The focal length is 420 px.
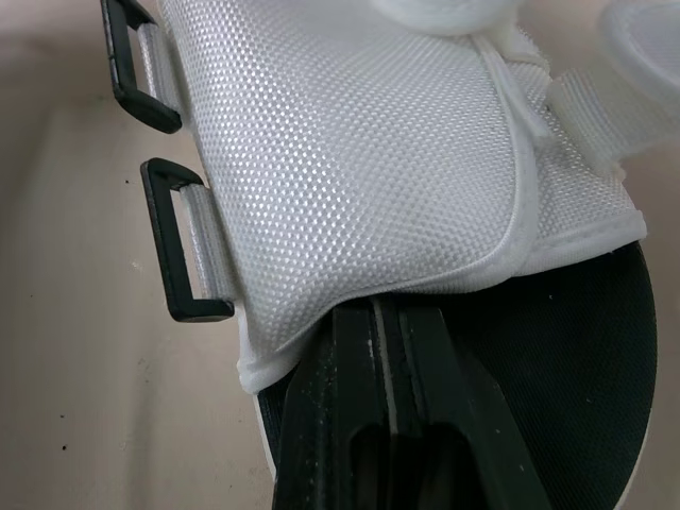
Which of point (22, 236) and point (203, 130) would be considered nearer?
point (203, 130)

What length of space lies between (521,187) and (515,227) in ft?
0.035

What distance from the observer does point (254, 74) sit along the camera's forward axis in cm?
9.0

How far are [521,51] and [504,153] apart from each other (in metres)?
0.038

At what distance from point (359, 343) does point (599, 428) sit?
0.207 feet

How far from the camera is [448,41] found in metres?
0.107

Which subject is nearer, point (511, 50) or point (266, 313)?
point (266, 313)

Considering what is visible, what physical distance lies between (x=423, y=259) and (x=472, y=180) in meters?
0.023

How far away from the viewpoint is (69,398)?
0.491ft

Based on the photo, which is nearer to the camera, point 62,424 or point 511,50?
point 511,50

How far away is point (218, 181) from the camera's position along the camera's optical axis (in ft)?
0.291

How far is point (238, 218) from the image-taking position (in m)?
0.084

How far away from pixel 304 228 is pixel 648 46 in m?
0.078

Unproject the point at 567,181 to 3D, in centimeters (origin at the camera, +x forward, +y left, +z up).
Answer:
(9.5, -5.3, 1.7)

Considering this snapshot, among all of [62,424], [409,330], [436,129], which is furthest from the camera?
[62,424]

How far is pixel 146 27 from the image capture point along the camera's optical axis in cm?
10.2

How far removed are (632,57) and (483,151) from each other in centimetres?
3.3

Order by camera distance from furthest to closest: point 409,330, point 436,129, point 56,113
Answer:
1. point 56,113
2. point 436,129
3. point 409,330

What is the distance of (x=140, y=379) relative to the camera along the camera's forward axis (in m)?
0.150

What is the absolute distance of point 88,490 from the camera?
0.134 metres

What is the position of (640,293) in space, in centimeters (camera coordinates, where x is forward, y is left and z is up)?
(10.4, -7.7, -1.0)

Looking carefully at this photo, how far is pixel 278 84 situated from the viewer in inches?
3.48

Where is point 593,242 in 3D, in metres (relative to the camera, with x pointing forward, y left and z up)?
(0.093, -0.058, 0.002)
